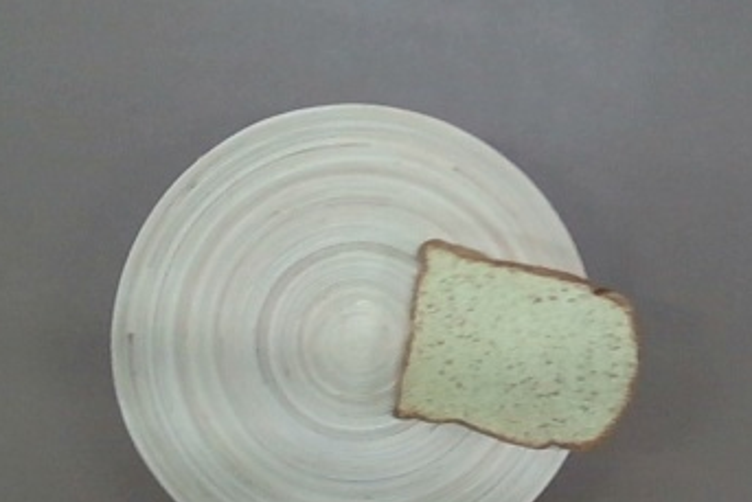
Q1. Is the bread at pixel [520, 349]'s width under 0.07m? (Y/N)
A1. N

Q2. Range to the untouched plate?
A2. 0.548m

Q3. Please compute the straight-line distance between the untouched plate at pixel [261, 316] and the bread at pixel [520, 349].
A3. 0.167m

